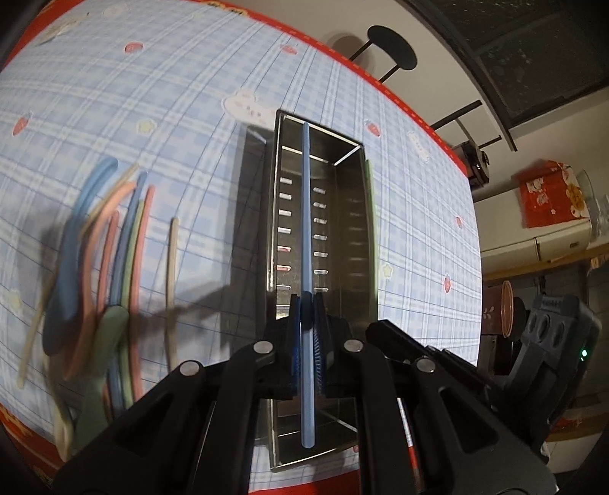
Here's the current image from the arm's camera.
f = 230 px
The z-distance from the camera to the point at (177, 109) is 16.8cm.
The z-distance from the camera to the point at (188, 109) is 17.4cm.
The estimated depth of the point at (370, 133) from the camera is 30.6cm.
